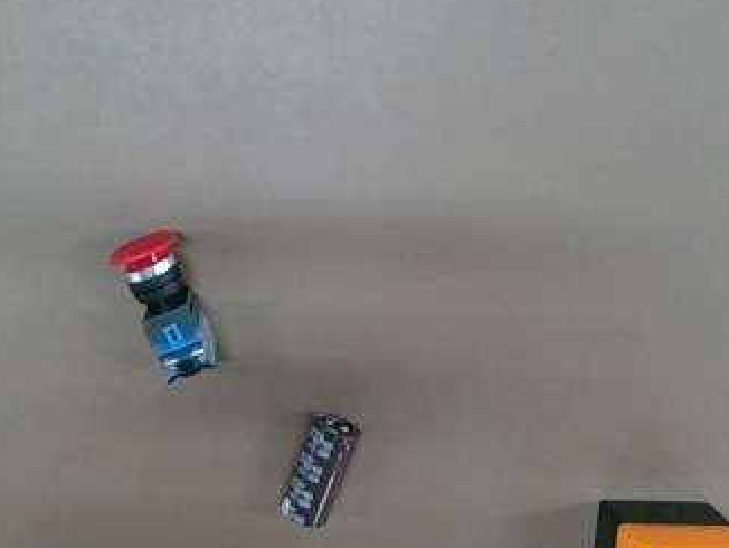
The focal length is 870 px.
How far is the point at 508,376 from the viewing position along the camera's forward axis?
52.4cm

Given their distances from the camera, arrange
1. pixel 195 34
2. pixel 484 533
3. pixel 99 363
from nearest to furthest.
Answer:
pixel 195 34 < pixel 99 363 < pixel 484 533

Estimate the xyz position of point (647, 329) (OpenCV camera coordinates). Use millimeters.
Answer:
(165, 33, 527)

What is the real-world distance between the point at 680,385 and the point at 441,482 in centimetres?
15.4

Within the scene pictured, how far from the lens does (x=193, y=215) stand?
48.6 cm

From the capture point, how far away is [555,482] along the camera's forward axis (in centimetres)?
54.1

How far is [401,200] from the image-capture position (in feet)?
1.629

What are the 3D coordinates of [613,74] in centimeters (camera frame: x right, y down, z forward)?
(13.7, -11.0, 49.5)

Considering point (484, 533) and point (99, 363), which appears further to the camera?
point (484, 533)

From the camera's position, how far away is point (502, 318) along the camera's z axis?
0.516 m

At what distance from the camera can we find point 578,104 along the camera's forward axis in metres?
0.496

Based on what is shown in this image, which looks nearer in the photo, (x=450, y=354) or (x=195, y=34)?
(x=195, y=34)

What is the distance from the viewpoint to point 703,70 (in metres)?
0.500

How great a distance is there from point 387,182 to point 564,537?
250 mm

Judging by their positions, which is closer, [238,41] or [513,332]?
[238,41]

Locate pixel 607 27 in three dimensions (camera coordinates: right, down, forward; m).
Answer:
(0.131, -0.134, 0.489)

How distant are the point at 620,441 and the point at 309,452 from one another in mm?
191

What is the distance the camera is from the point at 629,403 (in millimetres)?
535

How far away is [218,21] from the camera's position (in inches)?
18.37

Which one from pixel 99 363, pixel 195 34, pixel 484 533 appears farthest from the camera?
pixel 484 533

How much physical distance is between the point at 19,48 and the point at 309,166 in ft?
0.564

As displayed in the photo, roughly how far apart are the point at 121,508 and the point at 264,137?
242 millimetres

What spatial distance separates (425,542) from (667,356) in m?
0.184
